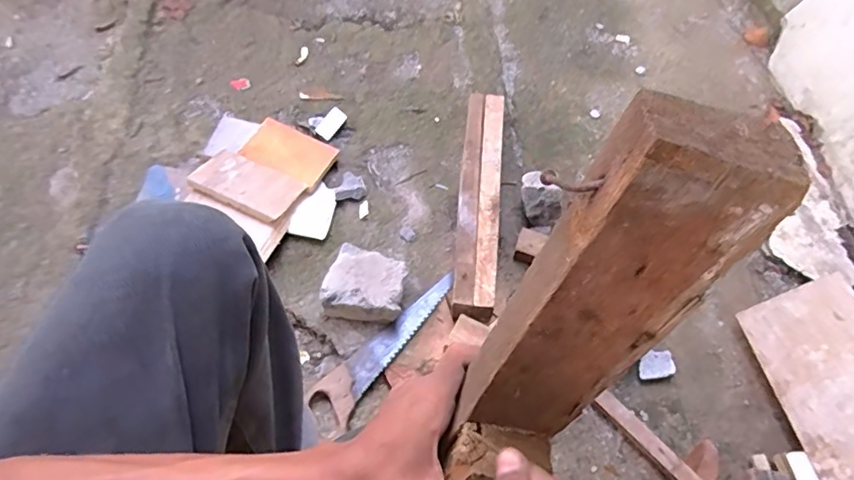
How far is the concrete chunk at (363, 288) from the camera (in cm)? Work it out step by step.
Edge pixels: (321, 282), (402, 295)
Actual size ≈ 14.2 cm
Size in pixels = √((402 - 321)² + (295 - 282)²) = 82 px
Focal length ≈ 530 px
Distance = focal length · actual size / size in pixels = 530 · 14.2 / 82 = 91.8 cm
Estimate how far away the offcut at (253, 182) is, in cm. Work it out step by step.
Edge pixels: (201, 164), (291, 205)
Actual size ≈ 18.5 cm
Size in pixels = √((291 - 201)² + (205 - 164)²) = 99 px
Distance = focal length · actual size / size in pixels = 530 · 18.5 / 99 = 99.0 cm
